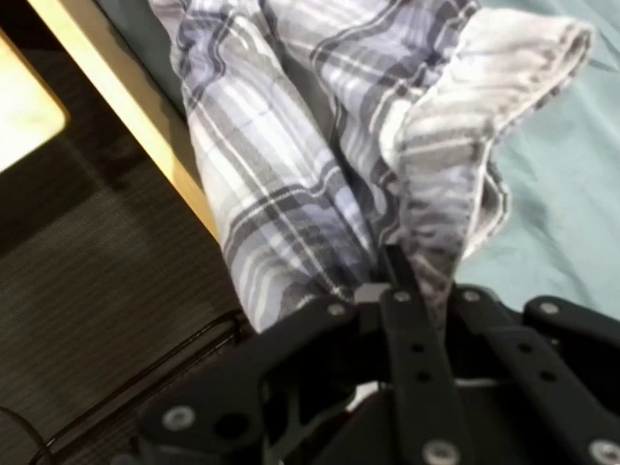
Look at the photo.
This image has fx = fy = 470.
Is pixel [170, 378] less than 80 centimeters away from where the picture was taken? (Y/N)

N

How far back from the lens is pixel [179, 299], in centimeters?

139.9 centimeters

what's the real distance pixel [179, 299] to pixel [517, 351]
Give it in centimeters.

138.1 centimeters

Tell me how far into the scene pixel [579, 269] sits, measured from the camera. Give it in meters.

0.627 meters

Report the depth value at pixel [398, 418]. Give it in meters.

0.076 meters

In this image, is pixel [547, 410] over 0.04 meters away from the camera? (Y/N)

Y

